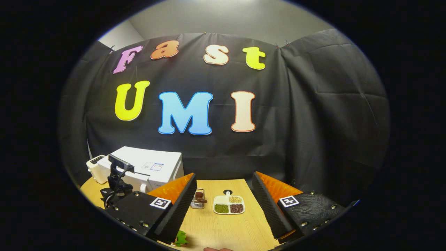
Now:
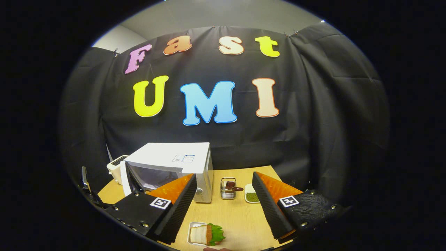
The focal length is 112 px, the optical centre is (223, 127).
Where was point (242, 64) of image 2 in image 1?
[224, 75]
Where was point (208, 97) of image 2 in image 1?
[185, 107]
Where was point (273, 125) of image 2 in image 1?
[248, 140]
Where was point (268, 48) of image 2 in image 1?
[254, 60]
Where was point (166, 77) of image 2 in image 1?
[148, 83]
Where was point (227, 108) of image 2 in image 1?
[202, 120]
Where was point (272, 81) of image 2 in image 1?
[252, 95]
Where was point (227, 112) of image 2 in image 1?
[202, 124]
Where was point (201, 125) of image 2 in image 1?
[176, 135]
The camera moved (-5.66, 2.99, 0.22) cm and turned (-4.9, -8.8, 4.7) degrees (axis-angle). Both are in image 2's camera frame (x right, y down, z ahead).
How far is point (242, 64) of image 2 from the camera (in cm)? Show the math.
In image 1: (224, 75)
Lens distortion: too large to triangulate
Depth by eye ≈ 64.6 cm
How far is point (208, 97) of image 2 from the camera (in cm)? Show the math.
In image 1: (185, 107)
Lens distortion: too large to triangulate
Depth by eye ≈ 66.9 cm
